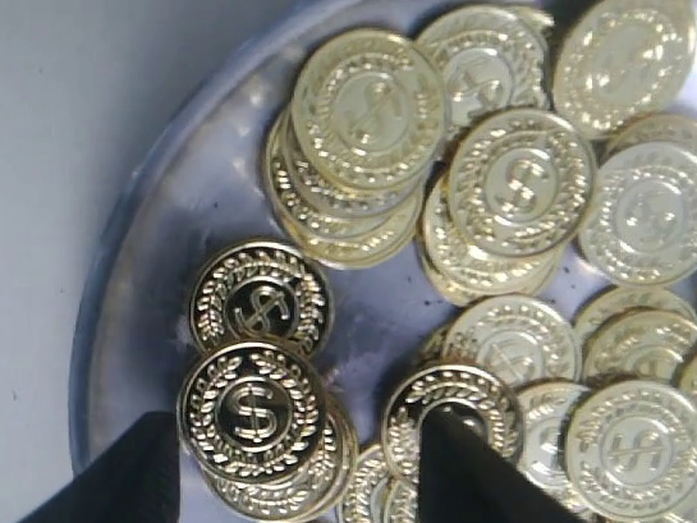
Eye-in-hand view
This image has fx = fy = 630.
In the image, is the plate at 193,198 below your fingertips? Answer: nope
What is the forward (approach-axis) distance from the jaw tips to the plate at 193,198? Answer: around 0.034 m
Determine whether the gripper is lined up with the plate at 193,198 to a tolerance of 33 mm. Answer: nope
